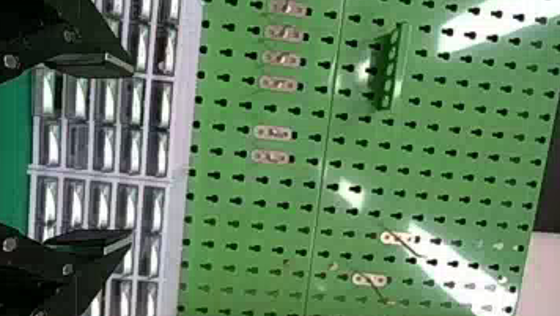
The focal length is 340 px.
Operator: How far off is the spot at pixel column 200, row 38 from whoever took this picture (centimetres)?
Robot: ~65.8cm
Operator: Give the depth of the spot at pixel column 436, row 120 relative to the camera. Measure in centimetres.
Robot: ~71.0cm
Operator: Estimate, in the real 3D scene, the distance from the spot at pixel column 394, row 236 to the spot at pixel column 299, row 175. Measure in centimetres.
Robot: ~25.1cm
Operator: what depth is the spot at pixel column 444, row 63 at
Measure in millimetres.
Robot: ~694mm
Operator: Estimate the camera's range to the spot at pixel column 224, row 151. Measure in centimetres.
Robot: ~69.3cm
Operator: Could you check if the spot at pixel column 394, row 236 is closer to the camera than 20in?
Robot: no
